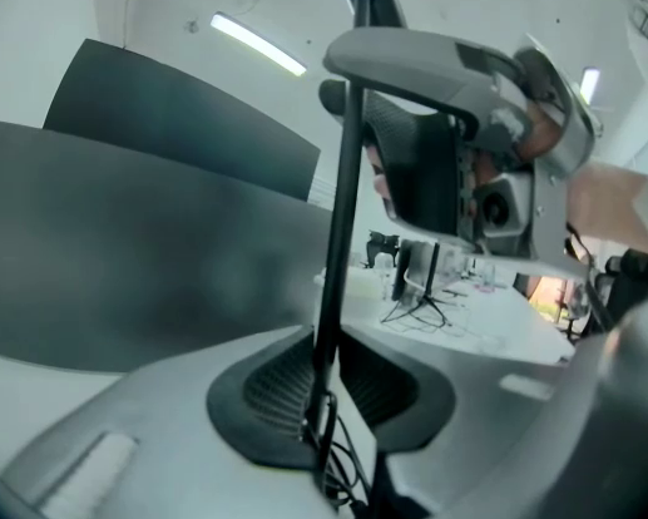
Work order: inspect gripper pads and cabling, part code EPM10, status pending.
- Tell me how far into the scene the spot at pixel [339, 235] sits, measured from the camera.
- ~9.3 centimetres
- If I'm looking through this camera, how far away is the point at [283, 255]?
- ~27.7 centimetres
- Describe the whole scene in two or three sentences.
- A grey gripper with dark, textured pads is in the foreground, with a black upright pole or stand between its jaws. Another grey device with a camera-like lens is held by a hand at the upper right, and large dark panels stand on the left. Behind them is a white table with cables and other items, in a white room with bright ceiling lights.
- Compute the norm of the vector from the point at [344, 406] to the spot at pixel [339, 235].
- ~23.1 centimetres
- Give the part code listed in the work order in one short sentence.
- The part code is EPM10.
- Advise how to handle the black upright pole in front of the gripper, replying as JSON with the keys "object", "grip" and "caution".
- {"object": "black upright pole", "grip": "close the padded jaws gently around the shaft from both sides", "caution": "avoid snagging the cables near its base"}
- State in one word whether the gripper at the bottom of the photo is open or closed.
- Closed
